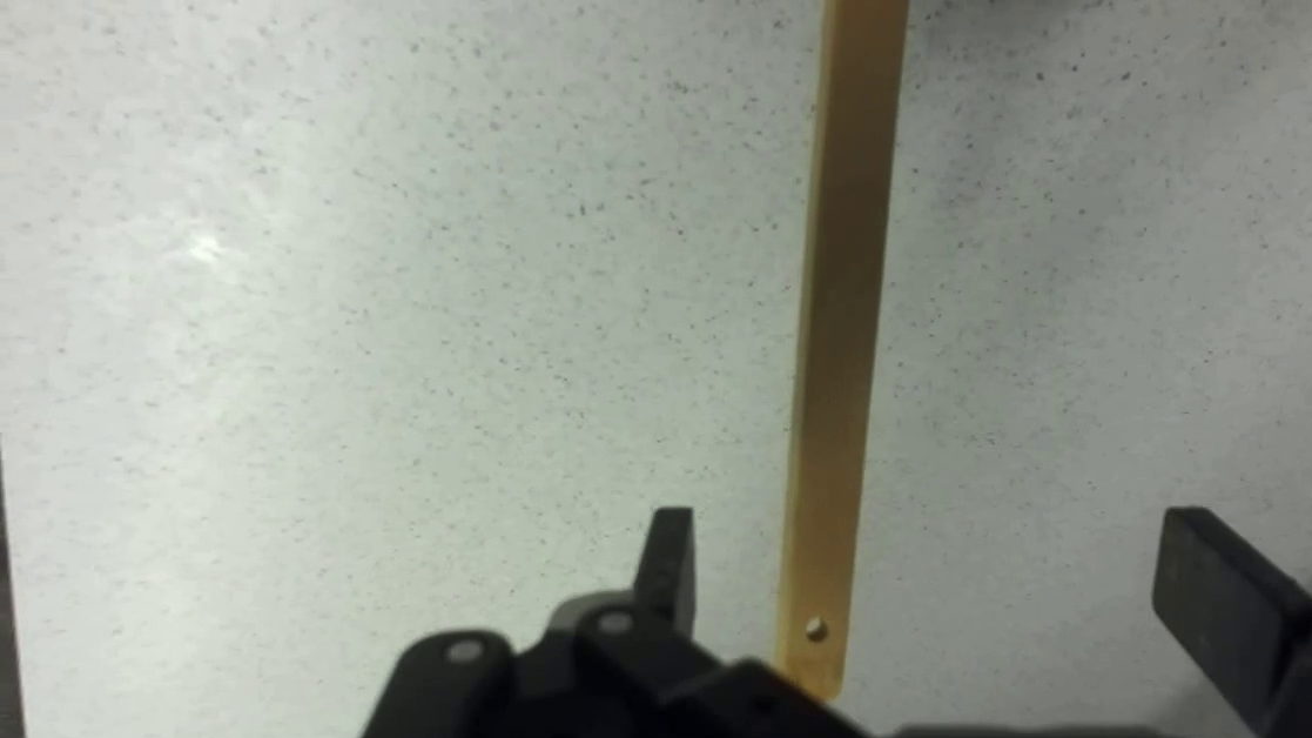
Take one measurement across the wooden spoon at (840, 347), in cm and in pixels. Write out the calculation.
Actual span ~ 1.4 cm
Endpoints: (798, 344), (875, 351)
Span in the image = sqrt((875 - 798)**2 + (351 - 344)**2) = 77 px
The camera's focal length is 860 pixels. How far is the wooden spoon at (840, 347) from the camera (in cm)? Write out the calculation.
Distance = focal length * actual span / span in the image = 860 * 1.4 / 77 = 15.6 cm
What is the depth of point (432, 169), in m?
0.263
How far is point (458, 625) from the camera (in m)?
0.412
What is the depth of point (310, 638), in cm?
39.1
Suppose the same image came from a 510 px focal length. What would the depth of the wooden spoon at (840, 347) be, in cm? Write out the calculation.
Distance = focal length * actual span / span in the image = 510 * 1.4 / 77 = 9.3 cm
